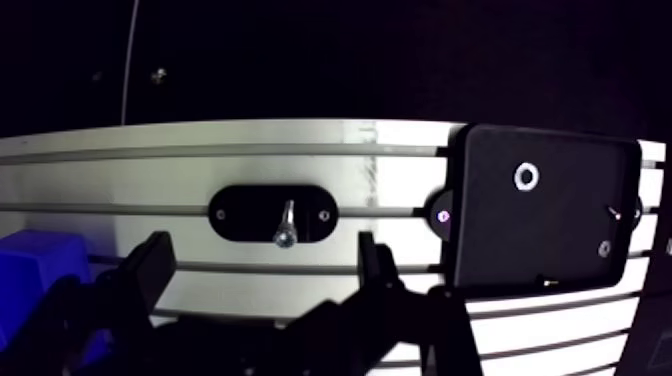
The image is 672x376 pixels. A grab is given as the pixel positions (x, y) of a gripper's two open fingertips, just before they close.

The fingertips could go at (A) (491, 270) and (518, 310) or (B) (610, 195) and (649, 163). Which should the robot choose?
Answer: B

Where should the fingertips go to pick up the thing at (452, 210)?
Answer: [[539, 301], [545, 269]]

